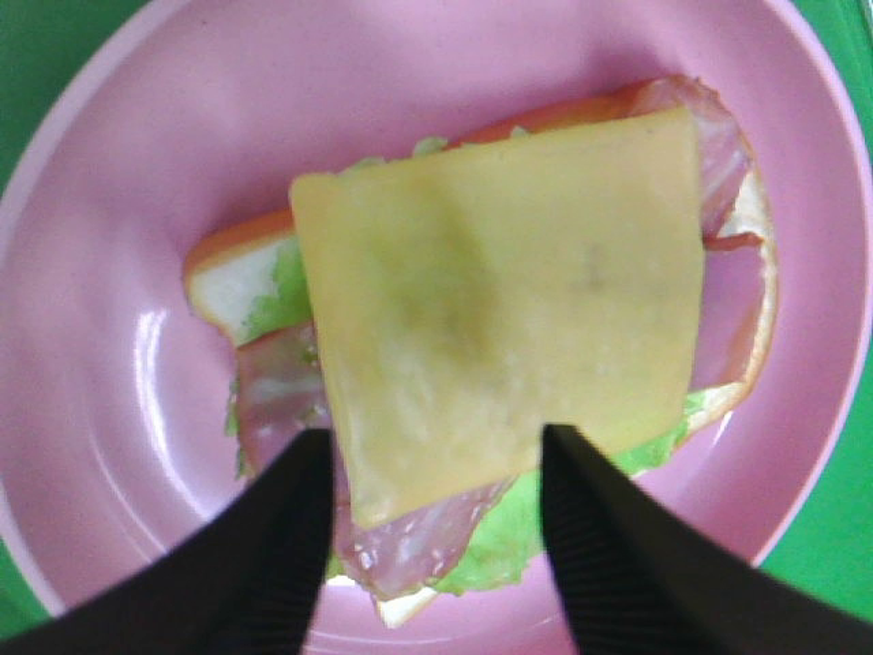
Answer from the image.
Which side would I find the cheese slice located at (505,287) on relative to my fingers, left or right? right
What is the distance that the fingertips are from the plate located at (180,135), in inches? Digits only. 3.3
Distance, please: fingertips to the sandwich located at (562,262). Measure in inches. Digits only. 2.1
